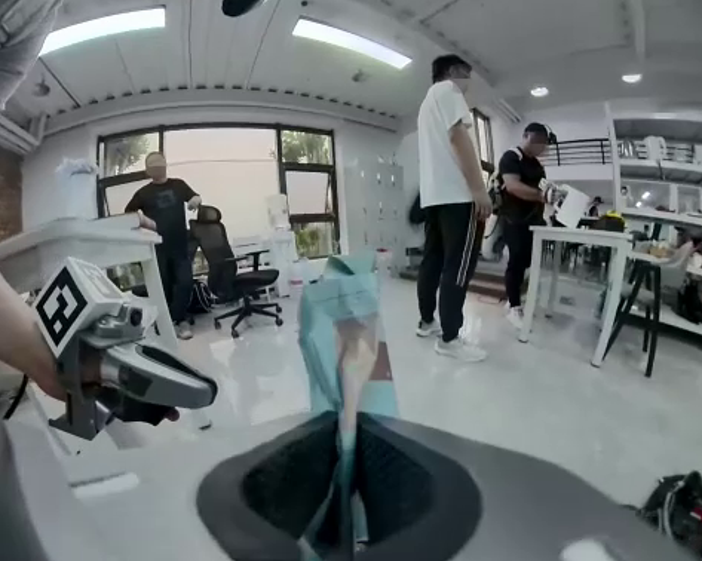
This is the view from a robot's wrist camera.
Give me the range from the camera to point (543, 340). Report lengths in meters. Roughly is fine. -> 1.25 m
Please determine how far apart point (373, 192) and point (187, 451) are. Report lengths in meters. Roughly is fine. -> 3.52 m
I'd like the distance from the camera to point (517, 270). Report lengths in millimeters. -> 1629 mm
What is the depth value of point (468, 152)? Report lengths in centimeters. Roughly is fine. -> 99 cm
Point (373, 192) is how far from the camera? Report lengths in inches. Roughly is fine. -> 131 in
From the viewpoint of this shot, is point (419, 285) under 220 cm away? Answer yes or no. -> yes
